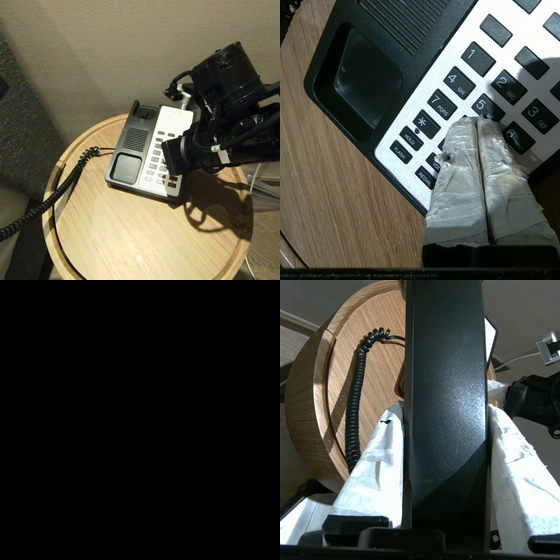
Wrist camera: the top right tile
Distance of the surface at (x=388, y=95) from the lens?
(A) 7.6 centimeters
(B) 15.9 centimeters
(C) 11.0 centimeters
(B) 15.9 centimeters
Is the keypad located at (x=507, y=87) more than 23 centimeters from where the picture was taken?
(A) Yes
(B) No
(B) No
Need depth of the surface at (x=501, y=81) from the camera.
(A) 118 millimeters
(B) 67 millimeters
(A) 118 millimeters
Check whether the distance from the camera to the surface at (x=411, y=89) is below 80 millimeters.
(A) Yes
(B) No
(B) No
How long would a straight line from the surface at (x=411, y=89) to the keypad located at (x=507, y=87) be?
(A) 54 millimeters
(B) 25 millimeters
(A) 54 millimeters
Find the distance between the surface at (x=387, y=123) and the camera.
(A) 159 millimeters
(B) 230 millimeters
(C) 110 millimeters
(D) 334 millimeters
(A) 159 millimeters
